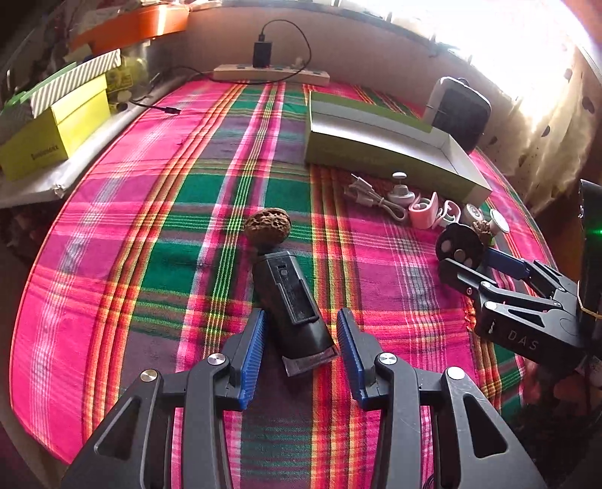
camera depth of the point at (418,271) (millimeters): 163
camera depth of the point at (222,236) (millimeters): 153
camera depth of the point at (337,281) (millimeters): 147
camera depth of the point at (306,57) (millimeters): 424
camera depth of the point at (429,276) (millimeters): 162
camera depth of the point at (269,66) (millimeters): 383
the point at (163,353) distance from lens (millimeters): 104
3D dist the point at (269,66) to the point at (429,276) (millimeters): 518
